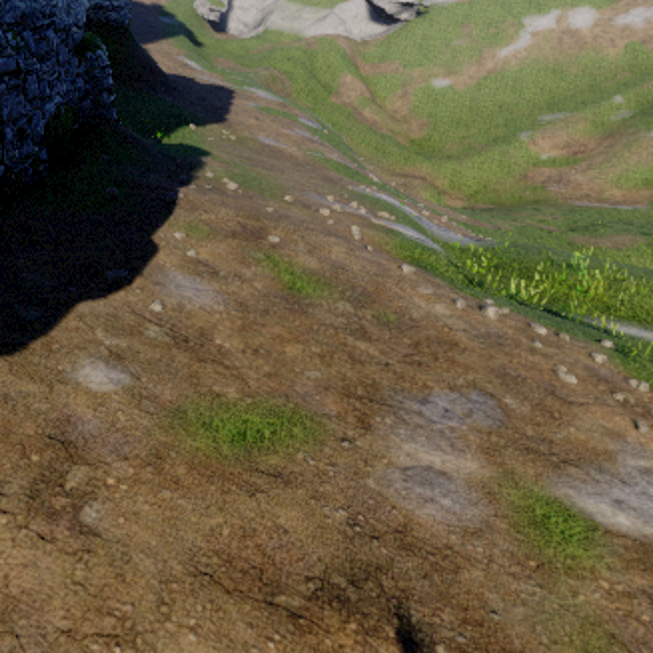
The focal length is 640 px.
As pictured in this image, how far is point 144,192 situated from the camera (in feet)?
39.4

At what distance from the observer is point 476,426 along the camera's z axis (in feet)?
27.7

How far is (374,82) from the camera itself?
66.3 metres

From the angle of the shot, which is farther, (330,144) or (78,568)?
(330,144)

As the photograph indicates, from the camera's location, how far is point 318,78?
60.4m

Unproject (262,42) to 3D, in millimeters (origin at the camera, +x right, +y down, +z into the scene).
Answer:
(-7231, -31345, 67670)

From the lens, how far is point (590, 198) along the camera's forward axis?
52.5 meters

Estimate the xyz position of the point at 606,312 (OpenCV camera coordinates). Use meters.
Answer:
(6.57, -0.47, 17.23)

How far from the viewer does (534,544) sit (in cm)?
691

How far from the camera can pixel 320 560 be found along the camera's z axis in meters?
5.74

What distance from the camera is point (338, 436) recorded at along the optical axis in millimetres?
7336

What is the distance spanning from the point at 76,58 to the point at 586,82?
64123mm

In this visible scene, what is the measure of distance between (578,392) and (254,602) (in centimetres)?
663

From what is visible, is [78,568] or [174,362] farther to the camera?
[174,362]

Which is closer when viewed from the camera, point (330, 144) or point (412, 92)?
point (330, 144)

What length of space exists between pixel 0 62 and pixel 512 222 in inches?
1432

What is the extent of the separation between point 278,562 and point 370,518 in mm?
1201

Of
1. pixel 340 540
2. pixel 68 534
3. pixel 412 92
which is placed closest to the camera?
pixel 68 534

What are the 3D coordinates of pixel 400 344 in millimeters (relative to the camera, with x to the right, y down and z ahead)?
(972, 212, 9732)

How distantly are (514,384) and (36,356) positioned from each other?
6529 mm

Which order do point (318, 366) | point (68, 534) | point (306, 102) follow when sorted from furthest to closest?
point (306, 102)
point (318, 366)
point (68, 534)

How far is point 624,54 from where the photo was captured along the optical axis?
70.1 meters

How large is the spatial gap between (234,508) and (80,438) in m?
1.56
